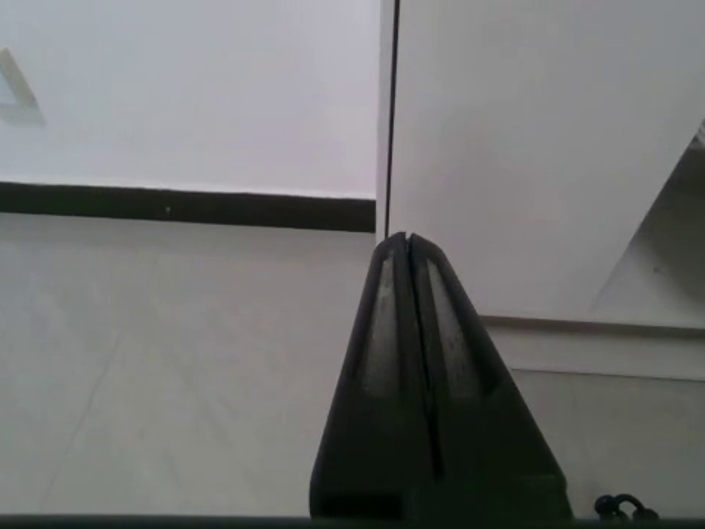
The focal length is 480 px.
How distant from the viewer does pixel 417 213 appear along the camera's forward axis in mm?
484

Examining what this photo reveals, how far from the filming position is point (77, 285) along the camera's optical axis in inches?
32.48

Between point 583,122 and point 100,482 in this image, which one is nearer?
point 583,122

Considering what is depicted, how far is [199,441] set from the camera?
0.653 m

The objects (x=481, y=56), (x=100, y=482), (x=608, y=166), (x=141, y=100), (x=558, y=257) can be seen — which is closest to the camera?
(x=481, y=56)

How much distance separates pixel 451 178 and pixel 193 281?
53.4 centimetres

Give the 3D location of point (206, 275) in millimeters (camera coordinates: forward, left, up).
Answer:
(830, 254, -19)

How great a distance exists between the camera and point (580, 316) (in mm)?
587

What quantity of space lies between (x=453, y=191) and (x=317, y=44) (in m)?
0.337

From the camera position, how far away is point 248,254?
0.854 metres

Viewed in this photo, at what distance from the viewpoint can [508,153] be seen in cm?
42.5

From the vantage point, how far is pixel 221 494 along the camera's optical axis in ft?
2.000

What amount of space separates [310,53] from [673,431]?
0.739m

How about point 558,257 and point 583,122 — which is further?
point 558,257

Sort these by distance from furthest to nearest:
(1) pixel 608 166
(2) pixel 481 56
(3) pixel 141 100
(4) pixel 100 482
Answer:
(3) pixel 141 100
(4) pixel 100 482
(1) pixel 608 166
(2) pixel 481 56

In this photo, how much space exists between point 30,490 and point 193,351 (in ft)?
0.865

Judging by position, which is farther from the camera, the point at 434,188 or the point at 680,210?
the point at 680,210

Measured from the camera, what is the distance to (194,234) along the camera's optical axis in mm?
887

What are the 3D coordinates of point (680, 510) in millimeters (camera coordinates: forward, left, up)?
(574, -411, -308)

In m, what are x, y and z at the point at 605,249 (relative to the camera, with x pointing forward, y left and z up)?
(0.500, -0.269, 0.017)

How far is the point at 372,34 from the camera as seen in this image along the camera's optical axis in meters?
0.630

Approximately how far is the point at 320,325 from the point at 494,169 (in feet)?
1.366

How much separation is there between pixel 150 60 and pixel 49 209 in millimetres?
398
